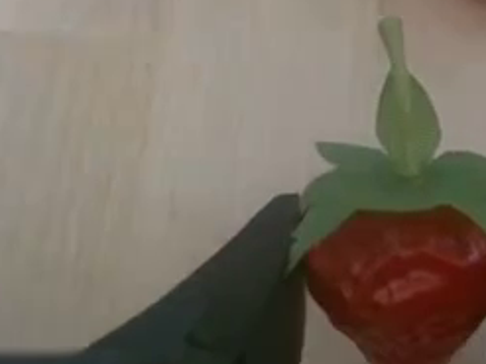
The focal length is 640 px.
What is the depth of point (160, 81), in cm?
14.7
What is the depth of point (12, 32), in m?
0.151
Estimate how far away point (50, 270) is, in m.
0.135
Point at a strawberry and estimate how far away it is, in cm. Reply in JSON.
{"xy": [408, 233], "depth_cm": 8.4}
